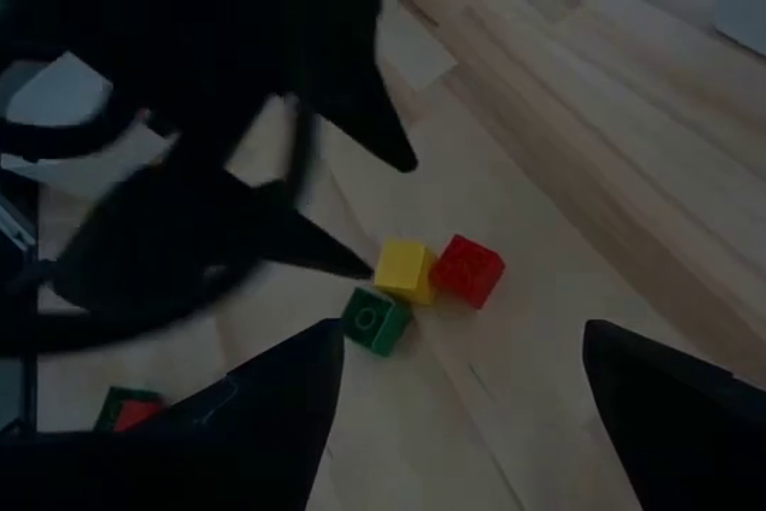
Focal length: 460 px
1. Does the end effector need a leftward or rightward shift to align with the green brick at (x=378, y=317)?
left
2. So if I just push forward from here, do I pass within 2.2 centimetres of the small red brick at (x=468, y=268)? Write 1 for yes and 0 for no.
0
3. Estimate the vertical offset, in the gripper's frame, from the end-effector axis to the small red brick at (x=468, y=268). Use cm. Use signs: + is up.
-4.4
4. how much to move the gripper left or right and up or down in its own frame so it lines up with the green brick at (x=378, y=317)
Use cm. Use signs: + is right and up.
[-3.9, -7.5]
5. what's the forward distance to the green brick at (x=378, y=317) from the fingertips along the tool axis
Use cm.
15.1
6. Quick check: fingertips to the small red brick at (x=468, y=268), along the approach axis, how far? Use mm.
152
